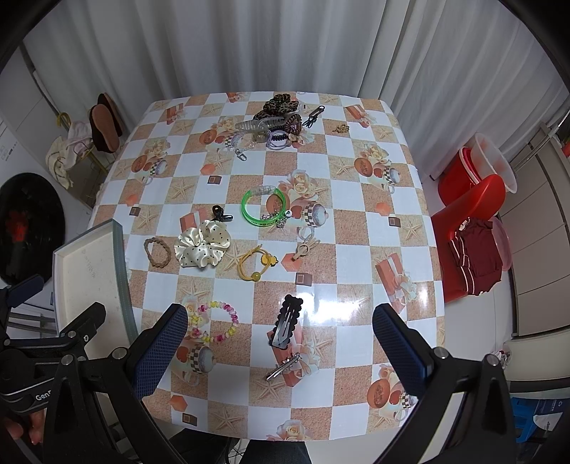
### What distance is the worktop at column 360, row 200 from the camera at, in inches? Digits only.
15.4

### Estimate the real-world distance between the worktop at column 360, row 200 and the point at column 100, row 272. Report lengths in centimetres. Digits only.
52.6

